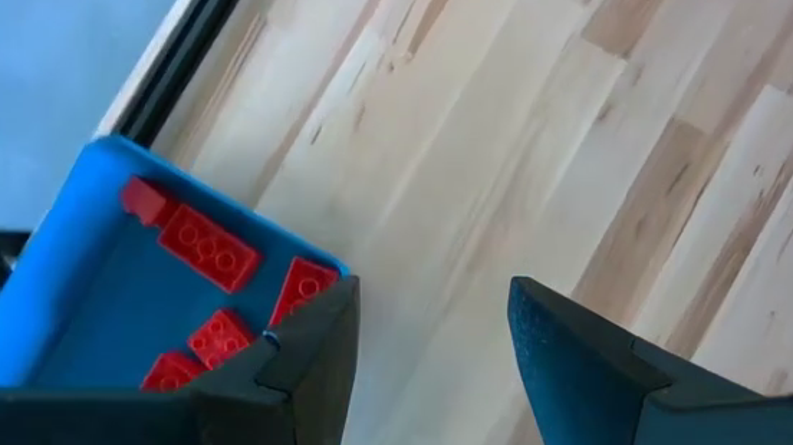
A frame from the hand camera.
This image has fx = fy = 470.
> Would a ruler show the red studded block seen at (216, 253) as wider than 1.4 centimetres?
Yes
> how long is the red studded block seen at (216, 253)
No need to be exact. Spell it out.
Seven centimetres
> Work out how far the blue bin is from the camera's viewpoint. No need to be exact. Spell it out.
Thirty-four centimetres
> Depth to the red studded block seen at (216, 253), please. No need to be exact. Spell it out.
Thirty-one centimetres
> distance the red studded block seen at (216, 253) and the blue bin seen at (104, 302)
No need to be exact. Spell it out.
Ten centimetres
